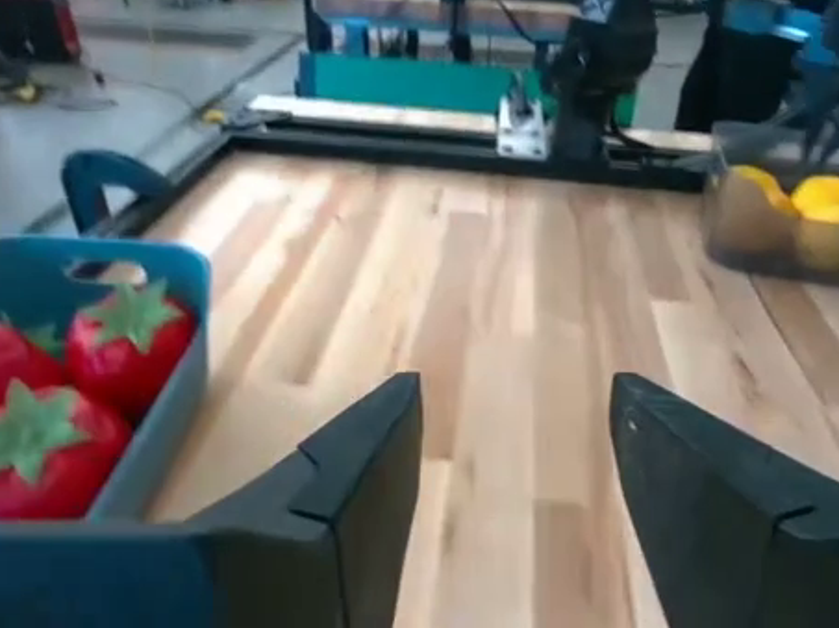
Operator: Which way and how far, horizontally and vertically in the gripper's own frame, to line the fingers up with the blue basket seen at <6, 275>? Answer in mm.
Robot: 270 mm to the left / 45 mm down
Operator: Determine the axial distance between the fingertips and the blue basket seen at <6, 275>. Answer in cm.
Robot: 21.9 cm
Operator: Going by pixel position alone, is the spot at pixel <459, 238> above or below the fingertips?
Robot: above
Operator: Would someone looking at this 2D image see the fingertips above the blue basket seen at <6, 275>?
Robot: no
